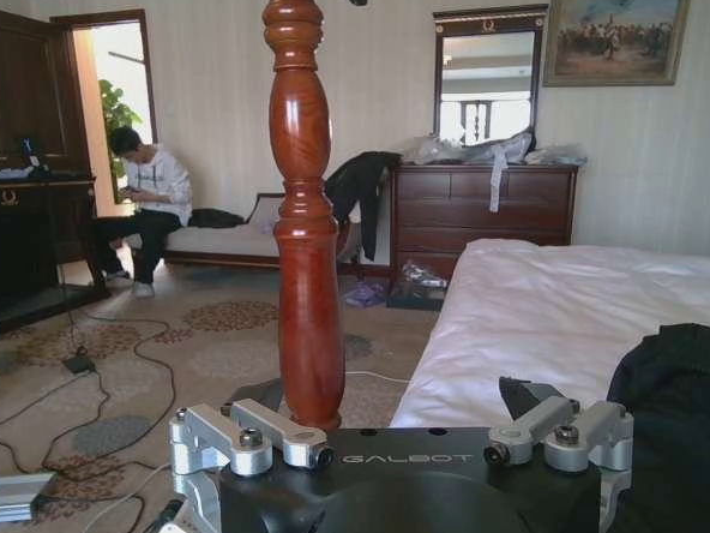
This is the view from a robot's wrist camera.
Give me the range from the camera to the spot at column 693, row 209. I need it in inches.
124 in

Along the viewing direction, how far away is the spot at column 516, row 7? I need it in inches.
124 in

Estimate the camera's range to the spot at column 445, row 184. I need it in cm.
310 cm

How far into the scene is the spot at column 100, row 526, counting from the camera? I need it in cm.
121 cm

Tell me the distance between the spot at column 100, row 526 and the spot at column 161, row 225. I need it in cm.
254 cm

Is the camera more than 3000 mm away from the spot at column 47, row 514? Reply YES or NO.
NO

